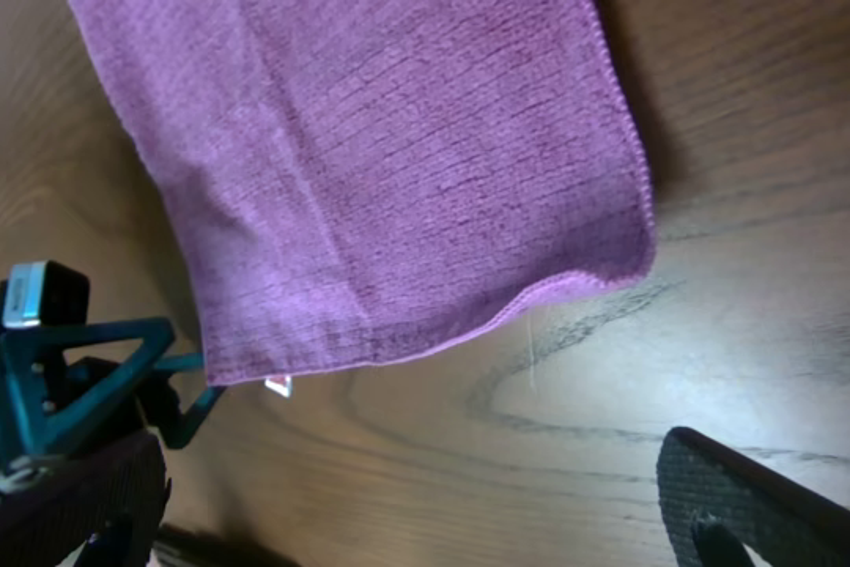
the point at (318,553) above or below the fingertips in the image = Below
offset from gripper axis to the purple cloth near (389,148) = Left by 0.7 centimetres; up by 3.2 centimetres
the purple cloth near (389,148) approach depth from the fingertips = 14.8 centimetres
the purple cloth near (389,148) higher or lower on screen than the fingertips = Higher
